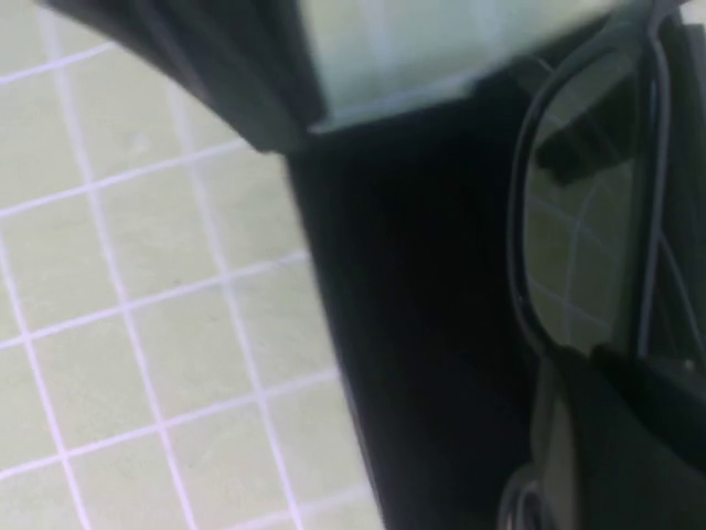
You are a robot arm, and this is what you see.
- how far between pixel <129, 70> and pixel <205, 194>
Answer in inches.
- 2.2 in.
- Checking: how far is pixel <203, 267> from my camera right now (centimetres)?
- 25.7 cm.
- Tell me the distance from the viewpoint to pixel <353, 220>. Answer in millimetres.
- 251 mm.
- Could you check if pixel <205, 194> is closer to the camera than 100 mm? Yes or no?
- No.
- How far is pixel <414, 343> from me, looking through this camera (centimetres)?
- 25.0 cm.
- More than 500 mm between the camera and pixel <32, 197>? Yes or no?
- No.
